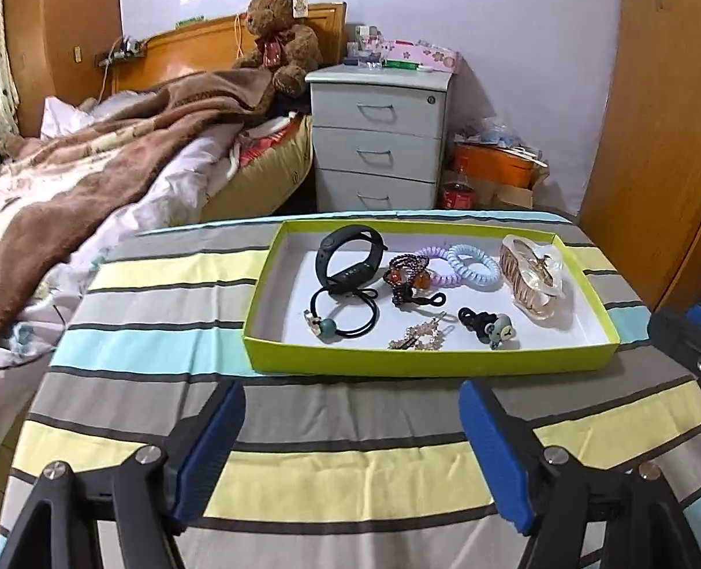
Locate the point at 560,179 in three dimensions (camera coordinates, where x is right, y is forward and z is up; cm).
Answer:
(87.2, 124.5, 44.1)

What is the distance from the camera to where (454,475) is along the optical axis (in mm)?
180

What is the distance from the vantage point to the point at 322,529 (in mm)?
157

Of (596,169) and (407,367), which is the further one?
(596,169)

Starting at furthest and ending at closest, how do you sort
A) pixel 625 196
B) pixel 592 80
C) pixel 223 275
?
1. pixel 592 80
2. pixel 625 196
3. pixel 223 275

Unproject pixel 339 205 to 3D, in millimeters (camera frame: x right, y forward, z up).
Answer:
(-37, 1145, 258)

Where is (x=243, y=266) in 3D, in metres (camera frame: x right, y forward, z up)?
(-0.102, 0.326, 0.017)

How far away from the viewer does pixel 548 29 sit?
35.55 inches

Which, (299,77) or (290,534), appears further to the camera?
(299,77)

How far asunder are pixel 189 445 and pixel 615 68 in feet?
4.982

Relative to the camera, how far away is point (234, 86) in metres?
0.954

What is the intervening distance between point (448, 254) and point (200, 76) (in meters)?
1.070

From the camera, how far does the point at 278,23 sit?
3.046 ft

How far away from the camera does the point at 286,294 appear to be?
0.295m

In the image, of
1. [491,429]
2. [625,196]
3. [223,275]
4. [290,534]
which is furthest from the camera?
[625,196]

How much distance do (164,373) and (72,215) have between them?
52.0 cm

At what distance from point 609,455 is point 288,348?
233mm

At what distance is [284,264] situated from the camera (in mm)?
319

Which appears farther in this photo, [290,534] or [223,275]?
[223,275]

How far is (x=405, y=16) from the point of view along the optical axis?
3.490ft

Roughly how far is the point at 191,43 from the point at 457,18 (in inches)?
47.64

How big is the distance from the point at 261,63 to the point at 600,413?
50.50 inches

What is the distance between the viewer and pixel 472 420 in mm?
100
